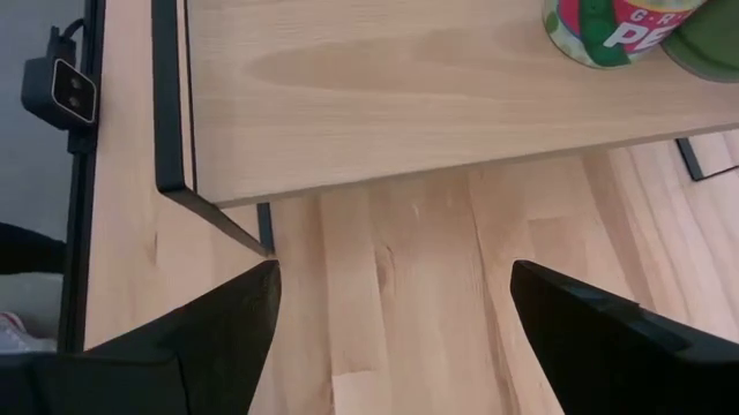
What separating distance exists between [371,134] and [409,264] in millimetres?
159

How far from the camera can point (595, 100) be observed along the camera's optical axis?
0.199m

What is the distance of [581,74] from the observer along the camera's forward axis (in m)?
0.203

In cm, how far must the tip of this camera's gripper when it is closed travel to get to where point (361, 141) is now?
9.5

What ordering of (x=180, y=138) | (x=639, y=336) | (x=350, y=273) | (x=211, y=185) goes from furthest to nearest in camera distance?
(x=350, y=273) → (x=211, y=185) → (x=180, y=138) → (x=639, y=336)

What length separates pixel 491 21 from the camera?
8.26 inches

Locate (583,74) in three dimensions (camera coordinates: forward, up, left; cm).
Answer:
(20.3, 7.4, -11.8)

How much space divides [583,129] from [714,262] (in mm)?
248

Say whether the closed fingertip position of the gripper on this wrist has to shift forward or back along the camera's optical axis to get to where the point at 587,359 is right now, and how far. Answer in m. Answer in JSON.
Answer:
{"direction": "back", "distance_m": 0.032}

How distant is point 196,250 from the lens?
0.316 m

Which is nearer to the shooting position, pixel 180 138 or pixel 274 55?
pixel 180 138

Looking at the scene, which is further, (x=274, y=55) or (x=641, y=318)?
(x=274, y=55)

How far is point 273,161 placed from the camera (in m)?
0.183

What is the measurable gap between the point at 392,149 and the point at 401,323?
17.2 cm

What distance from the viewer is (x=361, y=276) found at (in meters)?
0.315

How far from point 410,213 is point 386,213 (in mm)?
21

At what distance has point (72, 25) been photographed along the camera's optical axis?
350 millimetres

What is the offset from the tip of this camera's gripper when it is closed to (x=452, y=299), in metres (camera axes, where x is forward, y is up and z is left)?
(0.203, -0.056, -0.059)

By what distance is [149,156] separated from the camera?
0.337 meters

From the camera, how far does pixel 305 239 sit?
0.322 metres

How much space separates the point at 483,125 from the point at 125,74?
1.139ft

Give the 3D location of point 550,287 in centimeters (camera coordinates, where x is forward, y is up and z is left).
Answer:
(8.9, -1.8, -4.3)

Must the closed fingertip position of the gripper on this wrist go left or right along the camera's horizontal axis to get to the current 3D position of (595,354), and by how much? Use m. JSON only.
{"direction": "right", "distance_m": 0.035}

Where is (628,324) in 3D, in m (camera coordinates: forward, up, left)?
(0.068, -0.021, -0.048)

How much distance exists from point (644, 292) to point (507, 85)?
24.3 cm

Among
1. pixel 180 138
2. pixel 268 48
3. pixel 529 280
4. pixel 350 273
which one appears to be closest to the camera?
pixel 529 280

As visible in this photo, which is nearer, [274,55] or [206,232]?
[274,55]
